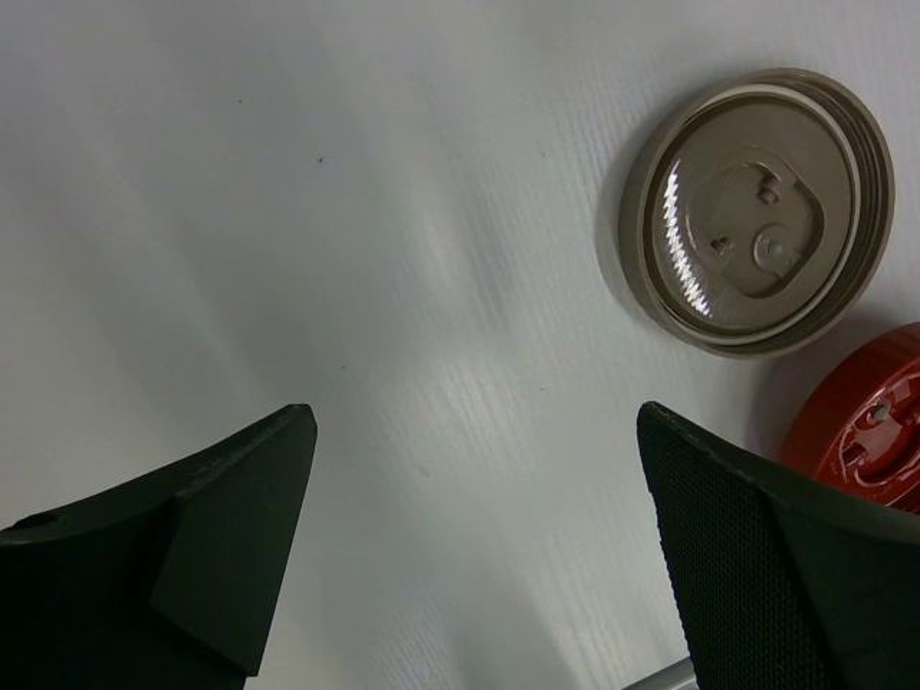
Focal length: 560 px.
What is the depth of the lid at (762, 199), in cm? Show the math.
True size ~ 11.6 cm
Edge pixels: (692, 341), (824, 76)
Size in the image = sqrt((824 - 692)**2 + (341 - 76)**2) = 296 px
Distance = focal length * true size / size in the image = 560 * 11.6 / 296 = 21.9 cm
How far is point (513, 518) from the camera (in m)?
0.258
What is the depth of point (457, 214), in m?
0.220
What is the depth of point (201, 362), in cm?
21.7
